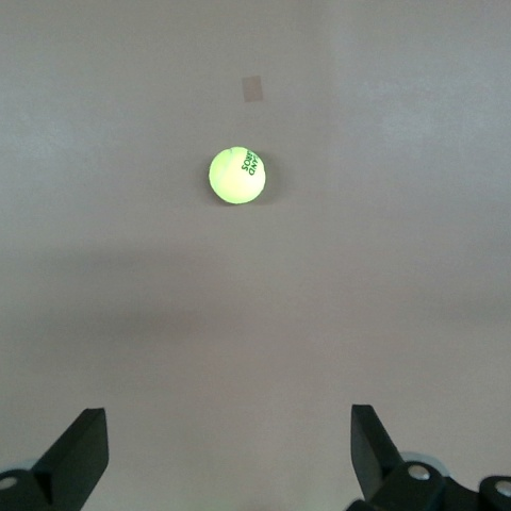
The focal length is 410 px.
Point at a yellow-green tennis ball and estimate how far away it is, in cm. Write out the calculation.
Location: (236, 169)
Endpoints: (236, 147), (236, 203)
Apparent size = 203 - 147 = 56 px
True size ≈ 6.8 cm
Depth = focal length * true size / apparent size = 410 * 6.8 / 56 = 49.8 cm
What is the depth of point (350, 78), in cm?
50.0
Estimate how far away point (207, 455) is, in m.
0.625
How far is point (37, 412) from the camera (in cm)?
61.6
